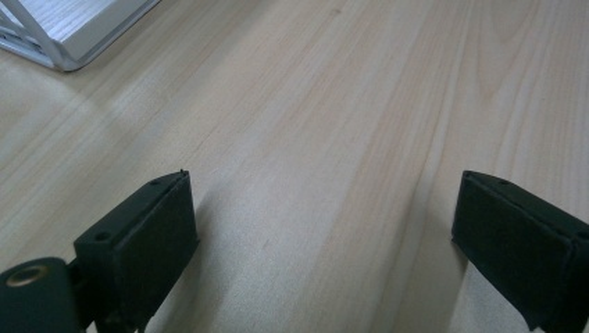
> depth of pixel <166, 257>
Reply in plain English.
It's 0.074 m away.
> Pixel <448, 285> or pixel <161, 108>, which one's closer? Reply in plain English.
Pixel <448, 285>, by the look of it.
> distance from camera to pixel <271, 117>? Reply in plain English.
0.130 m, roughly.
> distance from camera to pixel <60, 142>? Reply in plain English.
Its depth is about 0.123 m.
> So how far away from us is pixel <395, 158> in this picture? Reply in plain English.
About 0.121 m.
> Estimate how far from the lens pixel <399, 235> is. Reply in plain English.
Around 0.106 m.
